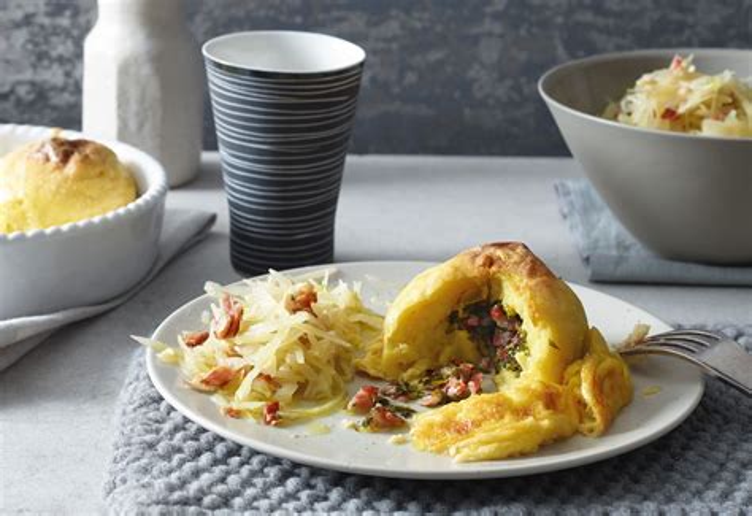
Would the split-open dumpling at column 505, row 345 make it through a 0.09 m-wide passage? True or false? False
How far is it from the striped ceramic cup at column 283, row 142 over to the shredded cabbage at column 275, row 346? Around 0.193 m, point to point.
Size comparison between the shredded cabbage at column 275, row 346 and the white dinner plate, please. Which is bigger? The white dinner plate comes out bigger.
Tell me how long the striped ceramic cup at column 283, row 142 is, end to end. Roughly 0.134 m.
